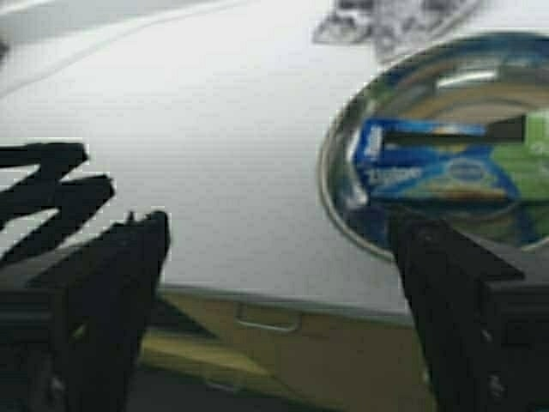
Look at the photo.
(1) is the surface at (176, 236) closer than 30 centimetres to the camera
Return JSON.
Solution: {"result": false}
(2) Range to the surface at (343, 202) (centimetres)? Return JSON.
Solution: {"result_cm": 54.1}
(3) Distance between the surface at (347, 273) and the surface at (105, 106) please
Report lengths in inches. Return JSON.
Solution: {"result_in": 24.2}
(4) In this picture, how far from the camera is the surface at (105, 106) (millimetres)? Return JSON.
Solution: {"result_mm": 953}
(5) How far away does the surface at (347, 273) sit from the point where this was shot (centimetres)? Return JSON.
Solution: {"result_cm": 53.0}
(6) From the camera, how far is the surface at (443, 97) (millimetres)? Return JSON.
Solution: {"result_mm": 571}
